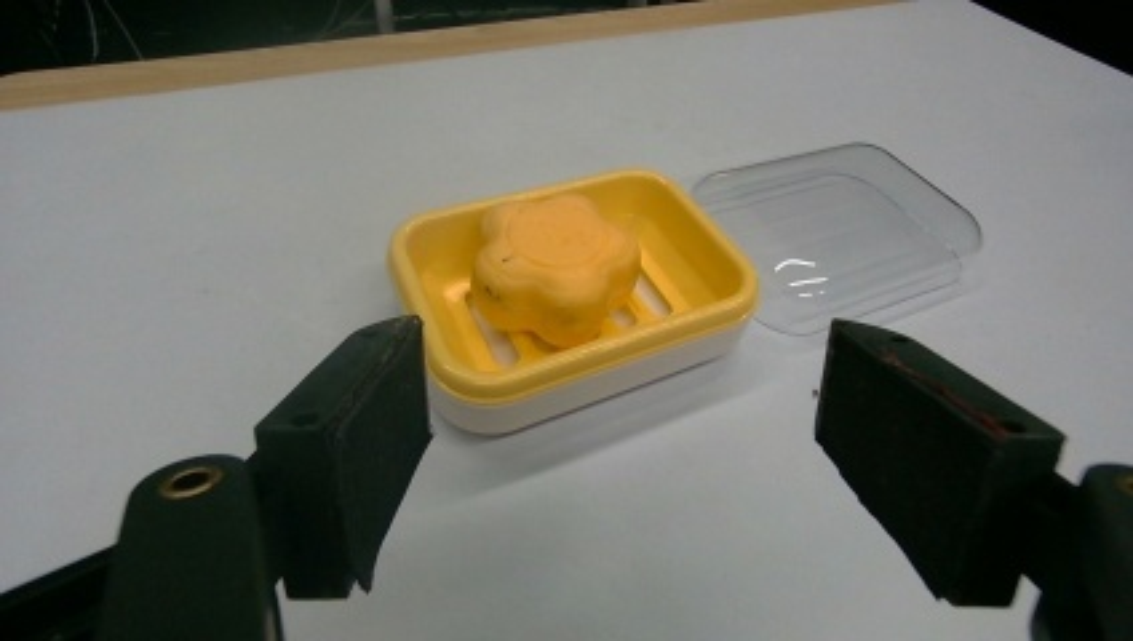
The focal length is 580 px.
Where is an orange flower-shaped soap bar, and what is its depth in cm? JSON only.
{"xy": [557, 268], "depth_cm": 20.4}
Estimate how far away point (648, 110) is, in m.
0.37
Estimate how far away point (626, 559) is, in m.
0.18
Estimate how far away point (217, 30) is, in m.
1.67
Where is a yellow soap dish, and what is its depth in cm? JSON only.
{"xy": [509, 380], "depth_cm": 18.4}
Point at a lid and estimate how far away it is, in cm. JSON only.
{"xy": [856, 236], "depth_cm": 30.2}
